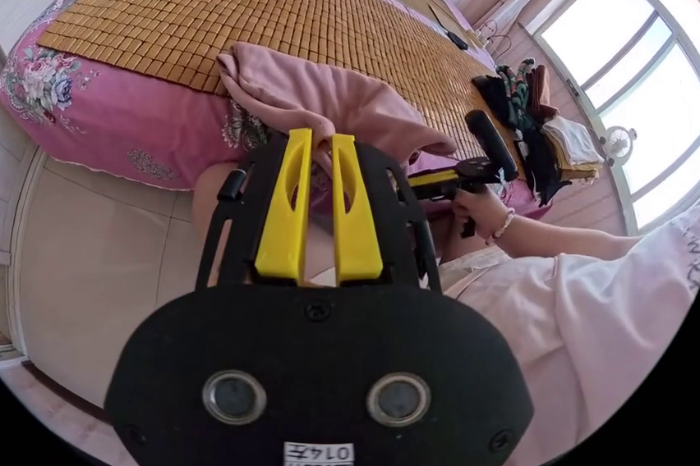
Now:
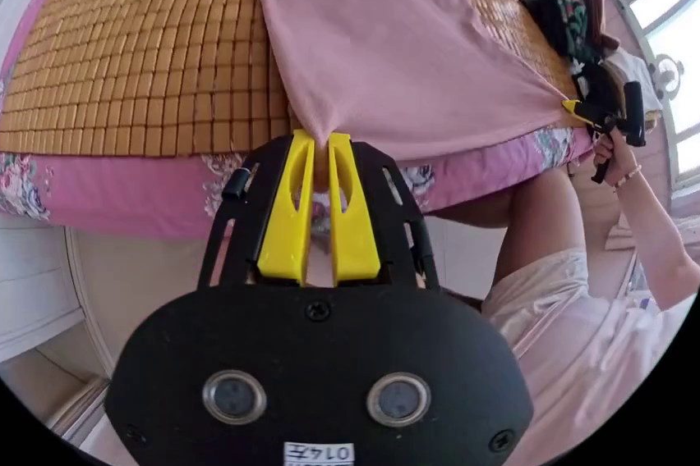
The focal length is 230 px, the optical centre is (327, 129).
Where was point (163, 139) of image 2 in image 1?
[206, 82]
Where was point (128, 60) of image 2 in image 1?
[193, 32]
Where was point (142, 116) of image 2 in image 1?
[195, 65]
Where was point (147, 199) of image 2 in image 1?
[179, 113]
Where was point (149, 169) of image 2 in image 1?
[187, 97]
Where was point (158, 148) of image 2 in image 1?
[201, 85]
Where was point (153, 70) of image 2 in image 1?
[210, 44]
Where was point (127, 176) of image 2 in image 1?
[169, 94]
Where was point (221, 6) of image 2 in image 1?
[262, 27]
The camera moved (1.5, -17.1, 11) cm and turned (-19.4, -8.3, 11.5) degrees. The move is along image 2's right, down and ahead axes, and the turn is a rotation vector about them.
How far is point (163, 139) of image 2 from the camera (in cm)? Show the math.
Same point in image 1: (206, 82)
Lens distortion: too large to triangulate
Estimated depth ≈ 22.8 cm
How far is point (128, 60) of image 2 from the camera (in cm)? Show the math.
Same point in image 1: (193, 32)
Lens distortion: too large to triangulate
Estimated depth ≈ 24.1 cm
